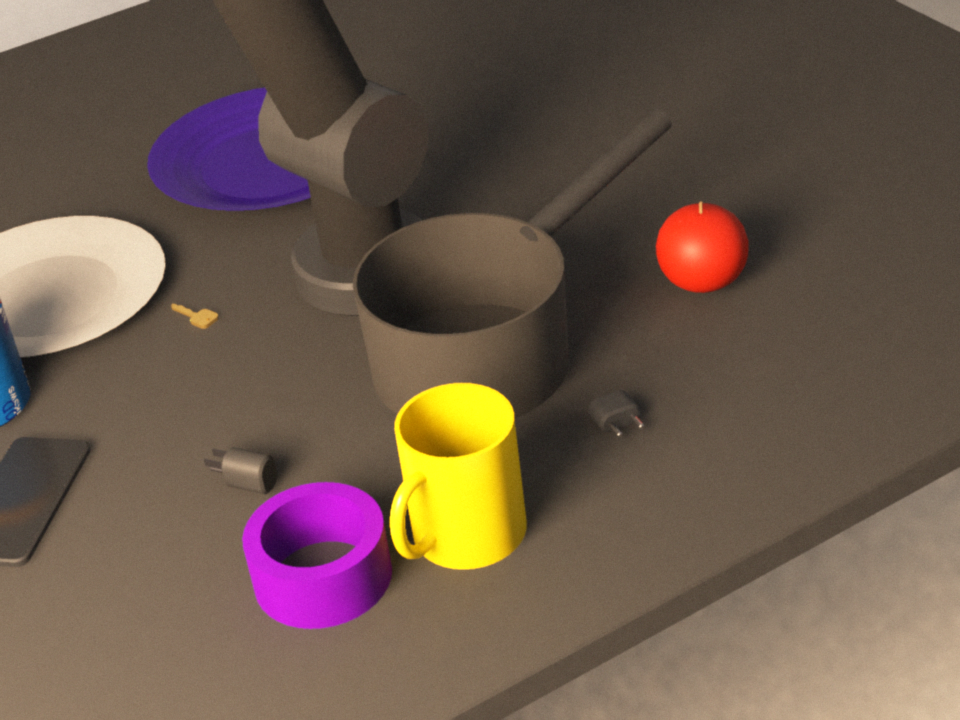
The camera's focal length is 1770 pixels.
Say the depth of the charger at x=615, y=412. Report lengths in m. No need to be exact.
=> 1.4 m
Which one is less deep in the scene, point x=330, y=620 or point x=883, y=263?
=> point x=330, y=620
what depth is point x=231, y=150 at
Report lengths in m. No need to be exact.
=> 1.8 m
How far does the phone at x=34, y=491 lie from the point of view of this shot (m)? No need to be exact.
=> 1.4 m
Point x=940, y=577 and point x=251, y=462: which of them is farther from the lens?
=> point x=940, y=577
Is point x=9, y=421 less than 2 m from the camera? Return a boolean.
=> true
